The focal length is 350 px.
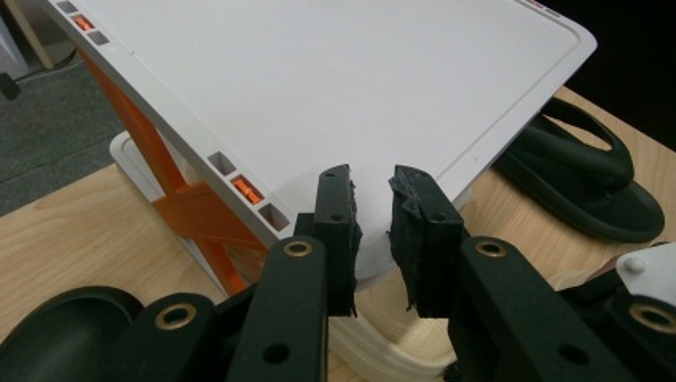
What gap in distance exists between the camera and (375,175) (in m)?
0.122

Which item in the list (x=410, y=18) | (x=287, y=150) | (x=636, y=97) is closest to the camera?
(x=287, y=150)

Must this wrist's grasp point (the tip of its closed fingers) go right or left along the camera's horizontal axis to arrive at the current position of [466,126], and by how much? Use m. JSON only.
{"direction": "right", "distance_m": 0.046}

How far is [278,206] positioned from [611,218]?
37.3 cm

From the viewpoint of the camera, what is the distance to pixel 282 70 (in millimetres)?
160

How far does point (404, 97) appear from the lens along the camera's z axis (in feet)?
0.532

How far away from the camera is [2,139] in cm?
103.5

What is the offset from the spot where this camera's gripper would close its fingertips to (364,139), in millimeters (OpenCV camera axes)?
(0, -22, 24)

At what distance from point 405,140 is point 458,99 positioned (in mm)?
46

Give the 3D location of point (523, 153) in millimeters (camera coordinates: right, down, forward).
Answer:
(190, -39, 353)

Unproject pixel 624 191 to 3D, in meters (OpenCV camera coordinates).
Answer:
(0.302, 0.001, 0.362)

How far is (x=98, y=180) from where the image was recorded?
29.4 centimetres

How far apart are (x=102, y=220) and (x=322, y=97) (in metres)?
0.228

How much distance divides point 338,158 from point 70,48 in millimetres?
1627

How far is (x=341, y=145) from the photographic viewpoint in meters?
0.131

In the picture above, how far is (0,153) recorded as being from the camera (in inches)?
39.66

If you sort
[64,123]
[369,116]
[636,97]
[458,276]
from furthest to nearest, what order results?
[64,123]
[636,97]
[369,116]
[458,276]

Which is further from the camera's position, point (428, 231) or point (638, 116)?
point (638, 116)

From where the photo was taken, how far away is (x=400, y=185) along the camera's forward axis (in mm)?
96

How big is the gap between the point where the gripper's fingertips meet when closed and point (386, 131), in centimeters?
4.2

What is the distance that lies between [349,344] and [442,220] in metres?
0.177

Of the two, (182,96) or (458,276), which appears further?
(182,96)

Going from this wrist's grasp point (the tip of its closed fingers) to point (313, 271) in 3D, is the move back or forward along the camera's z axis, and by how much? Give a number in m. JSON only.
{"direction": "back", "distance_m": 0.046}

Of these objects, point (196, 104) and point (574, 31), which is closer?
point (196, 104)

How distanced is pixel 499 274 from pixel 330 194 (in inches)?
1.64

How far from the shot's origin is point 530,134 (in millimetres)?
341

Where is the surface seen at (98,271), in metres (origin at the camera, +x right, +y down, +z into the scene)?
(-0.176, 0.059, 0.252)
